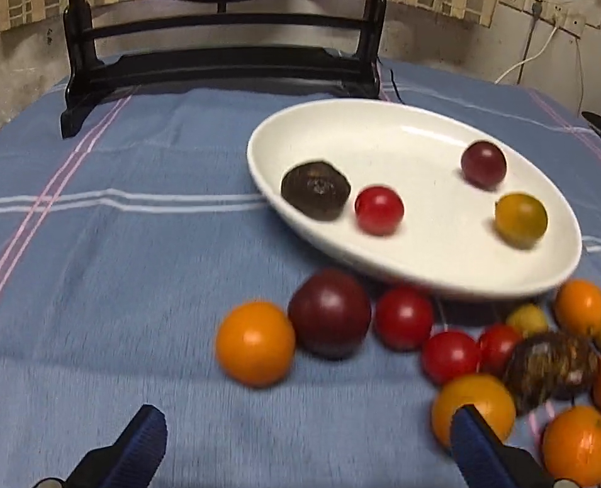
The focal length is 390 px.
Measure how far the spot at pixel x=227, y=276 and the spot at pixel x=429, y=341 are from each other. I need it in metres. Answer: 0.116 meters.
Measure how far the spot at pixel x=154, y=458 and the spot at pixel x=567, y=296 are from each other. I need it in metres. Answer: 0.237 meters.
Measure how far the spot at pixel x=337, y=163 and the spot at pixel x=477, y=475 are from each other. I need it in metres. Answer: 0.268 meters.
